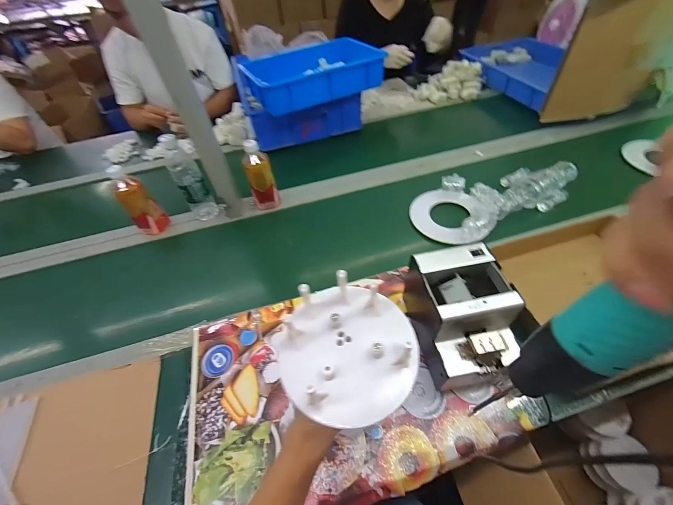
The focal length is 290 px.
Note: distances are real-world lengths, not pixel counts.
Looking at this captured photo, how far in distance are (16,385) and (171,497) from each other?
1.323 ft

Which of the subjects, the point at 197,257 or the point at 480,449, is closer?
the point at 480,449

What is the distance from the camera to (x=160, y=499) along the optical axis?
40.9 centimetres

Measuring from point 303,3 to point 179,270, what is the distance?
6.686 feet

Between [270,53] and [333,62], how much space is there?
0.41 m

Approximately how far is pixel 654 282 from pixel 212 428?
1.808 feet

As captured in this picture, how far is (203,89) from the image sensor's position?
119.4 cm

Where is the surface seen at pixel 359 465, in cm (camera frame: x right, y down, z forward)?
(3.3, 30.7, 41.5)

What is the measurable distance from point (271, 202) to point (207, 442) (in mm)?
550

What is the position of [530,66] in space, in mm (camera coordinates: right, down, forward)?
(821, -785, 1219)

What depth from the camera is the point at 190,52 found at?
113.8 centimetres

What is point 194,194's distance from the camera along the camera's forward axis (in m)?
0.73

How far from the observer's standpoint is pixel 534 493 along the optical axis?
0.49 meters

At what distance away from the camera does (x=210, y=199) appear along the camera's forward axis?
2.534 ft

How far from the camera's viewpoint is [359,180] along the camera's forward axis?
3.265ft

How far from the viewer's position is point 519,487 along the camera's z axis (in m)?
0.50

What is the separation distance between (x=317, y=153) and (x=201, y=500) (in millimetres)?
1128

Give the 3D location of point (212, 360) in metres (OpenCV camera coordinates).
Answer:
(-0.229, 0.200, 0.534)

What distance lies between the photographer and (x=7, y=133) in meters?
1.12

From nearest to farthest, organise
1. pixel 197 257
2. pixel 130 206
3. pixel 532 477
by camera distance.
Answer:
pixel 532 477
pixel 130 206
pixel 197 257

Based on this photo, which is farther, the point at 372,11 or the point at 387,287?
the point at 372,11

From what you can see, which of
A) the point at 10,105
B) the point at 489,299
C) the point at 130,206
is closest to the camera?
the point at 489,299
